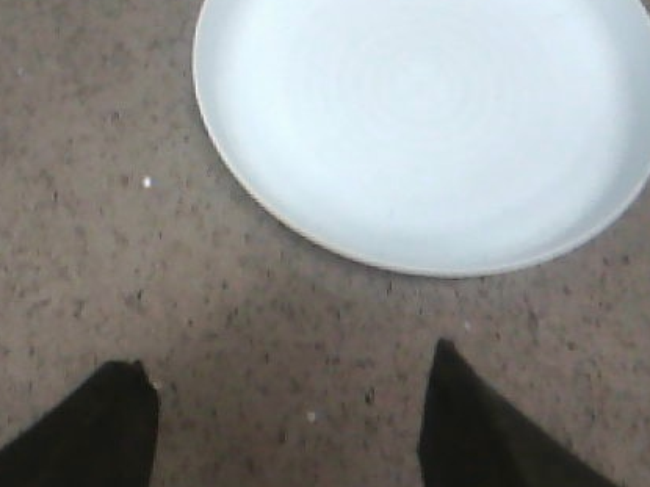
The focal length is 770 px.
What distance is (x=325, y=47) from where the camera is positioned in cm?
31.8

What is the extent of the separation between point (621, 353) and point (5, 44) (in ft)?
0.875

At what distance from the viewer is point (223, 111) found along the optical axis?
29.1cm

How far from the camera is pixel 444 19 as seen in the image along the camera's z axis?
1.081ft

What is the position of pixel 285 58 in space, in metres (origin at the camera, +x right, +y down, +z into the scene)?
(-0.016, -0.076, 0.314)

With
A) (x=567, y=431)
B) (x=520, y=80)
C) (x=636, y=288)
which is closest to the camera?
(x=567, y=431)

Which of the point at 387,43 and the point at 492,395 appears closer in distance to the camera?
the point at 492,395

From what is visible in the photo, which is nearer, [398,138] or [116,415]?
[116,415]

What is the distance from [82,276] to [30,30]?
113 mm

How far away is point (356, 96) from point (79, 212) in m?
0.118

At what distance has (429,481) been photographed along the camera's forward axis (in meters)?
0.120

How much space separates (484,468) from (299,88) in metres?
0.233

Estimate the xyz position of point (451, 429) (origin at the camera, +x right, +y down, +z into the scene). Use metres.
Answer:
(0.018, 0.027, 0.111)

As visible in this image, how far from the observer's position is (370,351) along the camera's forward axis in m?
0.273

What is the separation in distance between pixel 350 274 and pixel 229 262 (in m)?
0.045

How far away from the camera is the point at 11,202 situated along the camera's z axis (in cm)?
28.4

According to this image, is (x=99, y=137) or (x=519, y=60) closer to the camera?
(x=99, y=137)

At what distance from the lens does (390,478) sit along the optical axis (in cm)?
25.7

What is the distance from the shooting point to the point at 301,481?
25.4 centimetres

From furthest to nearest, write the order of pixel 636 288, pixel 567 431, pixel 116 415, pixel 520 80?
1. pixel 520 80
2. pixel 636 288
3. pixel 567 431
4. pixel 116 415

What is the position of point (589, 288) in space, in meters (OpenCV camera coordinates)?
(0.097, 0.017, 0.289)

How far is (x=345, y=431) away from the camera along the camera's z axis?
0.857ft

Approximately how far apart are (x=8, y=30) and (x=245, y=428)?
0.625ft
